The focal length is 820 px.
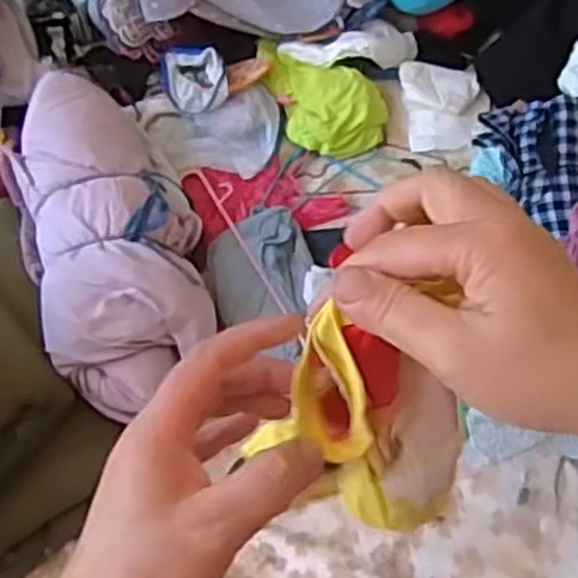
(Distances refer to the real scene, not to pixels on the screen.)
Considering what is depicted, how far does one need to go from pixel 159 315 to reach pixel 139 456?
20.72 inches

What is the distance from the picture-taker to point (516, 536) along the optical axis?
840 millimetres

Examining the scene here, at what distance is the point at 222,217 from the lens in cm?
106.8

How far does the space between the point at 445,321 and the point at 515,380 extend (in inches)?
1.32

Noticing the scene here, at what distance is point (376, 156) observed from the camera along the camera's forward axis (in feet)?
3.690

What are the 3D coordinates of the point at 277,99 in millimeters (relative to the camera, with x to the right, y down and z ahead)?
(-14, -271, 1161)

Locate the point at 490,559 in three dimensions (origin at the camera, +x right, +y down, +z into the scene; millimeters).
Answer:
(208, 278, 835)

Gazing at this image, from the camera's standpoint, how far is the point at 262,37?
1199mm

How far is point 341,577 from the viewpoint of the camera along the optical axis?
0.845 m

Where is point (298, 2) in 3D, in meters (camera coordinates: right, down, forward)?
(0.016, -0.446, 1.258)

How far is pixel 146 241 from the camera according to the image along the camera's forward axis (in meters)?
0.948

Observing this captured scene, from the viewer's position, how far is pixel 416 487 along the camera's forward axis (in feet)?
1.424

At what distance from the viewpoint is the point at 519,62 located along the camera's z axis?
1080 millimetres

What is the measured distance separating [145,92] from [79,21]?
0.231 meters

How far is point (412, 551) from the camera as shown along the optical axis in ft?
2.780

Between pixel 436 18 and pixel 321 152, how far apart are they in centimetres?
29.7

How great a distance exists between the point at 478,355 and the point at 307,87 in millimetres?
914

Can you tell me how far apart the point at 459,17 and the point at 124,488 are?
101.4cm
